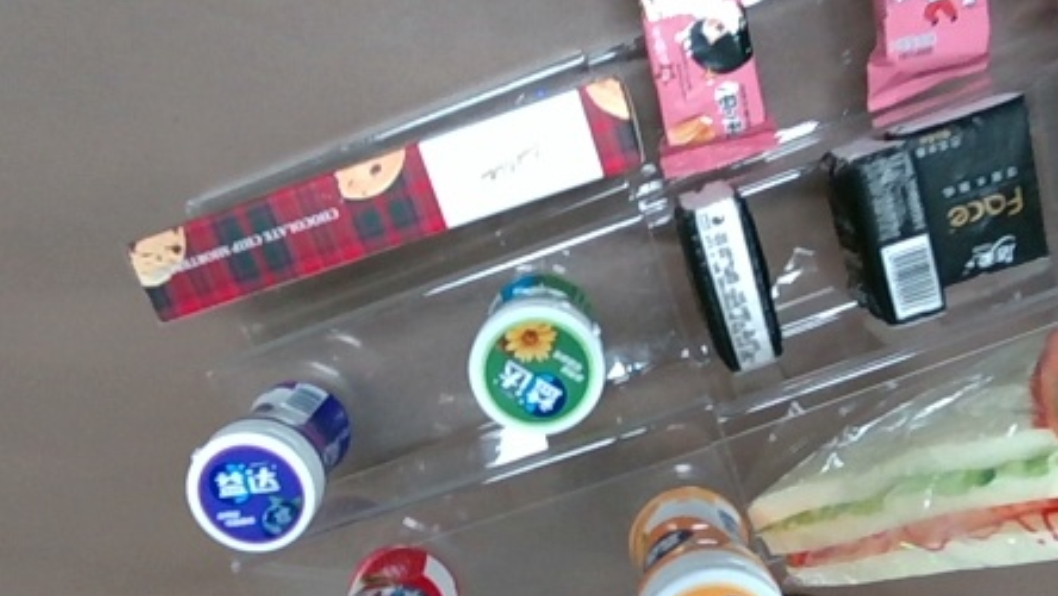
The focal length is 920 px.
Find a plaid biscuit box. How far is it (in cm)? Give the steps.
Location: (573, 139)
Edges: (141, 280), (632, 119)
Size in pixels = sqrt((632 - 141)^2 + (280 - 119)^2) = 517 px
Real size ≈ 23.4 cm
Depth = focal length * real size / size in pixels = 920 * 23.4 / 517 = 41.6 cm
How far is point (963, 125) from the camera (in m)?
0.39
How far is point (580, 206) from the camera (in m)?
0.49
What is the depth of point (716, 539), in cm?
34.8
